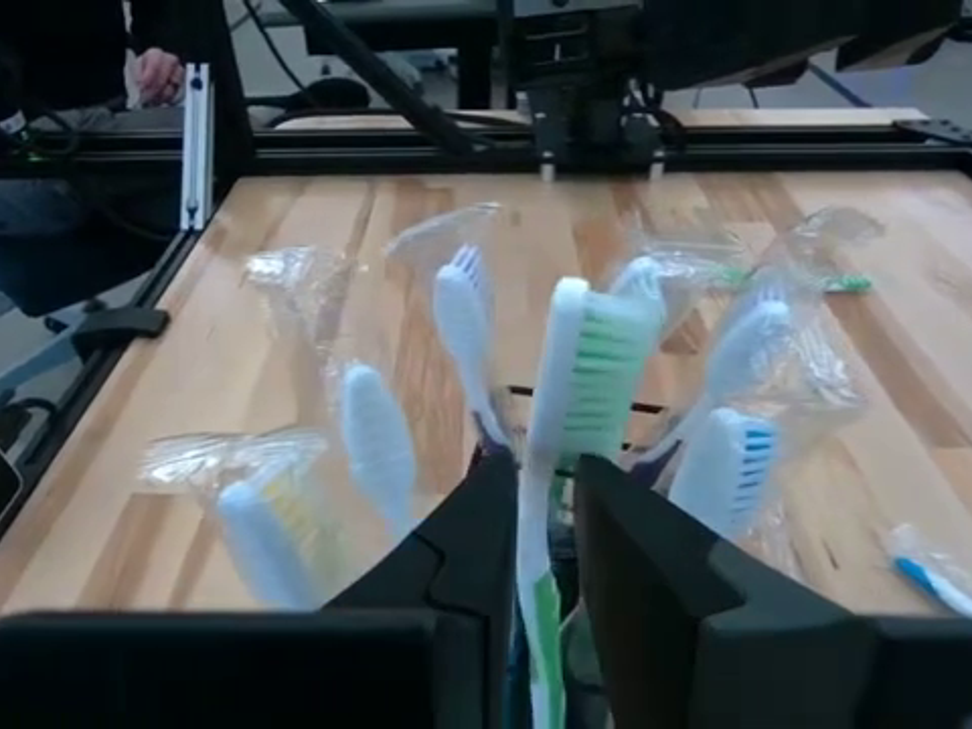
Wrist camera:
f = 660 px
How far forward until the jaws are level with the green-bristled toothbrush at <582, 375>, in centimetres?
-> 1.2 cm
